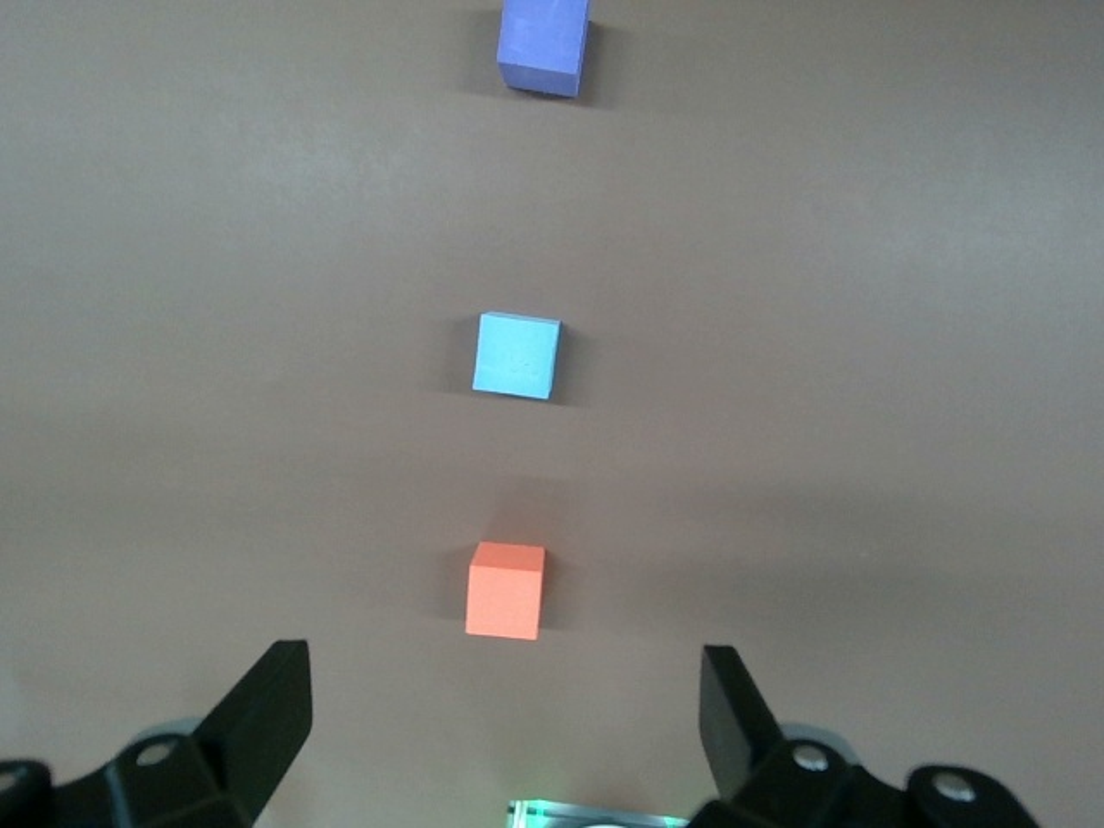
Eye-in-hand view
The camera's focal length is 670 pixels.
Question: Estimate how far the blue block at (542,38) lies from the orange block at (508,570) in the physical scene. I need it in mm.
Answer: 413 millimeters

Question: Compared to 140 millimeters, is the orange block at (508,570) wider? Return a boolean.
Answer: false

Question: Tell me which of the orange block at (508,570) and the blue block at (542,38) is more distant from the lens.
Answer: the orange block

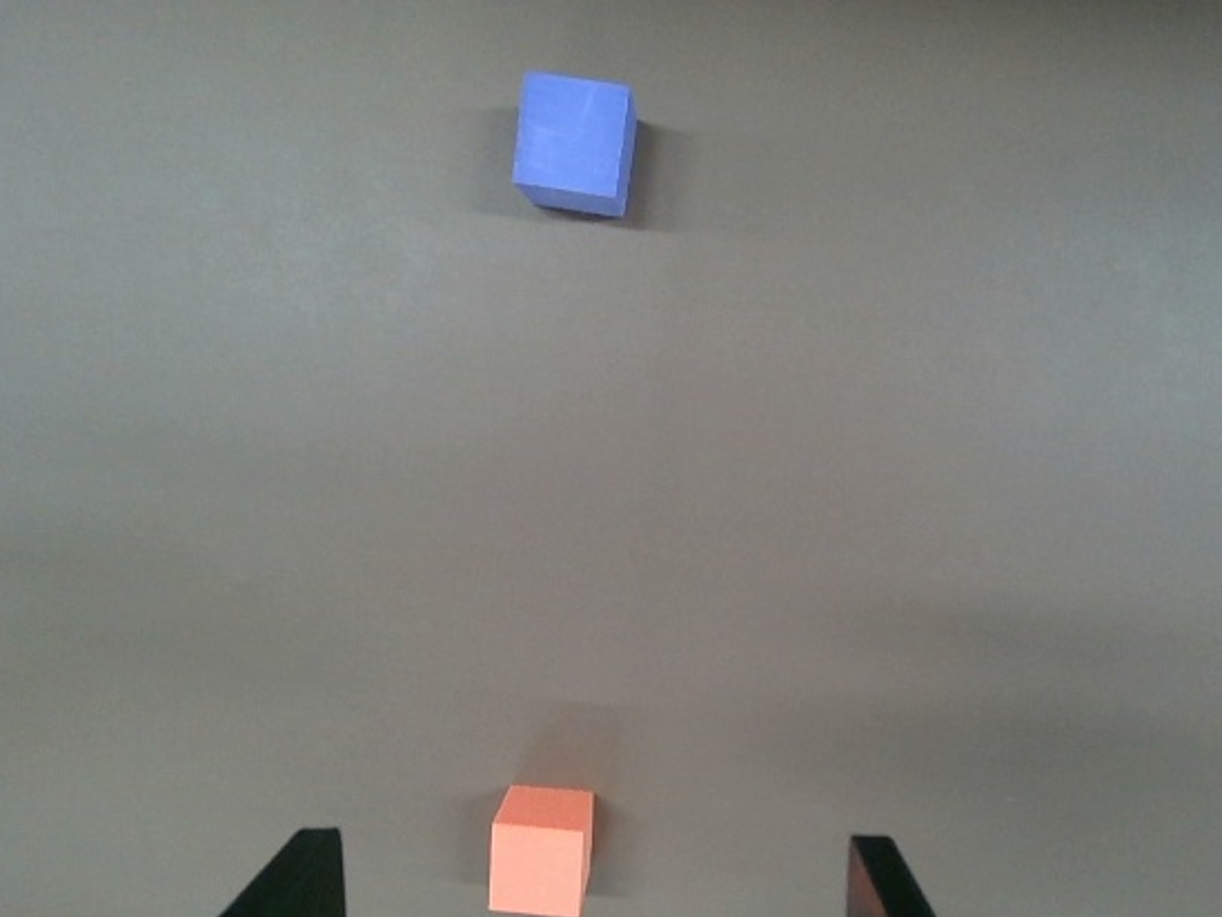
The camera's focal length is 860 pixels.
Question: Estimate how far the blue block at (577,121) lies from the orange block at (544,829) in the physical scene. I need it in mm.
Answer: 430 millimeters

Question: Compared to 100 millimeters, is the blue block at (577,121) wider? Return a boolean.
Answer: false

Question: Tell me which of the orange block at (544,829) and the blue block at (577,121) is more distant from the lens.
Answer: the orange block

